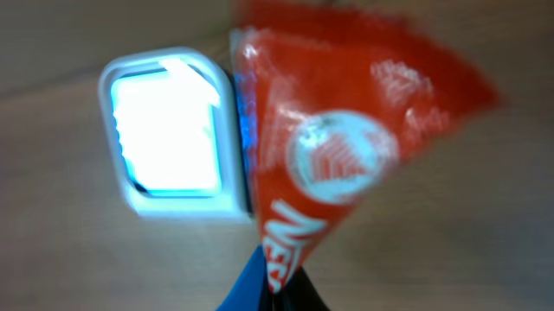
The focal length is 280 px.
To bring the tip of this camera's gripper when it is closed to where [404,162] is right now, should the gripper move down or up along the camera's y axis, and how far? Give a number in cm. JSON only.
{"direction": "up", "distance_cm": 2.8}

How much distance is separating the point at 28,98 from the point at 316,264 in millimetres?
390

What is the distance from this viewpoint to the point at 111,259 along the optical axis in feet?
0.916

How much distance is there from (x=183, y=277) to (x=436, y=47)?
0.963 ft

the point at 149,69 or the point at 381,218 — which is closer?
the point at 149,69

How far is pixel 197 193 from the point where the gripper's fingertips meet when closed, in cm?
10.9

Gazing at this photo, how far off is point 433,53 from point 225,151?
0.183m

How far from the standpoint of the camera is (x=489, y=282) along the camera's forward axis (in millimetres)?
193

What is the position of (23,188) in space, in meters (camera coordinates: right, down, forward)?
(-0.293, 0.040, 0.325)

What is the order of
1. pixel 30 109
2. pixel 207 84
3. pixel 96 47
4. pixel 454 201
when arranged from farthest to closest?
pixel 30 109, pixel 96 47, pixel 454 201, pixel 207 84

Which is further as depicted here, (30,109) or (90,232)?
(30,109)

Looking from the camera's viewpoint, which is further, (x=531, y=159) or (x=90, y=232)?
(x=90, y=232)

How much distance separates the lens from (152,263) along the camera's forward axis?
26.6 cm

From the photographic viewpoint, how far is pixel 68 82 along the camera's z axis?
1.071 ft

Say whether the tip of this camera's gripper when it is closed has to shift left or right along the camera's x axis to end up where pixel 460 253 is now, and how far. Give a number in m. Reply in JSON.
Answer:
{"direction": "right", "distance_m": 0.134}

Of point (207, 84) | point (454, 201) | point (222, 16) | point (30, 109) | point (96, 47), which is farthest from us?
point (30, 109)

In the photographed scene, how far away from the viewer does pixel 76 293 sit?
285 mm

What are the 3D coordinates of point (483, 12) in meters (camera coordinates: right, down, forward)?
(0.164, -0.111, 0.218)

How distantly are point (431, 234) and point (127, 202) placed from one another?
10.88 inches

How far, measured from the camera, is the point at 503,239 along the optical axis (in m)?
0.195

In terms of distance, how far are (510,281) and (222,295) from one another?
216 mm

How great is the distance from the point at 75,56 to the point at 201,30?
0.530 ft

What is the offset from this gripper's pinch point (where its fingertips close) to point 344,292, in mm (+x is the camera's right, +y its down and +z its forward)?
(54, 73, 123)

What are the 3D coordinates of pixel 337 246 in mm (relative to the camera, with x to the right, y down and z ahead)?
(50, 74, 224)

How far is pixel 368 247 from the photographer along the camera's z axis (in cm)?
21.7

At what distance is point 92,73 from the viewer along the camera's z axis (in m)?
0.316

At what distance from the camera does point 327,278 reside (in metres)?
0.222
